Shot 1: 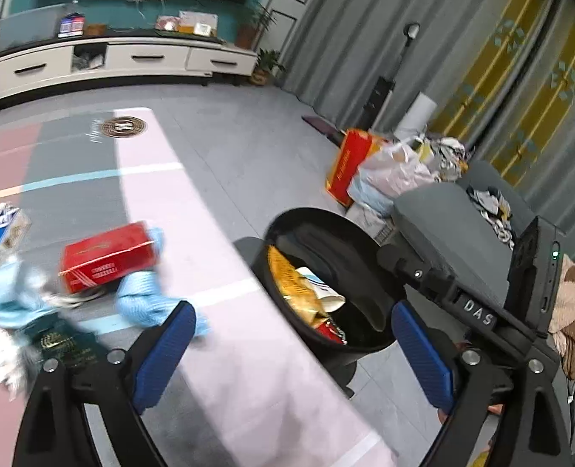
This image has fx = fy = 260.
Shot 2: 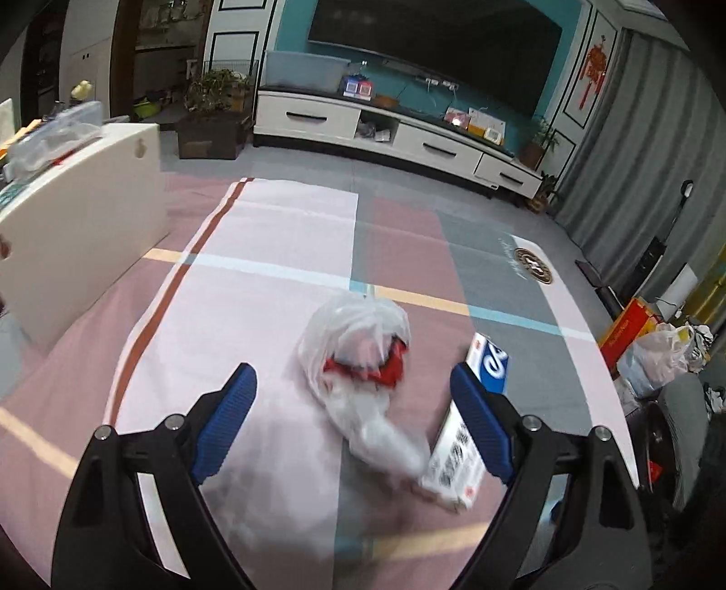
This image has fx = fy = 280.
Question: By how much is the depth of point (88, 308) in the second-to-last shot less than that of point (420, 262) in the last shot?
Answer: 12.1cm

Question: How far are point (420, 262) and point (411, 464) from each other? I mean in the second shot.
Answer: About 23.0cm

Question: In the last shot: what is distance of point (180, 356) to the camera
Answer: About 16.1cm

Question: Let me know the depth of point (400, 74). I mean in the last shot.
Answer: About 136.5cm

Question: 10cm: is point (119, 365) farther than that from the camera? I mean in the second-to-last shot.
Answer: No

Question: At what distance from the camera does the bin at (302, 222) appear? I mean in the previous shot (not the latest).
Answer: About 38.7cm

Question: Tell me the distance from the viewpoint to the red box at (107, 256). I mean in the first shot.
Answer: About 16.9cm

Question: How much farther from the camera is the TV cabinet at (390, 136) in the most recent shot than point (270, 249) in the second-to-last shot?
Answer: 118.2cm

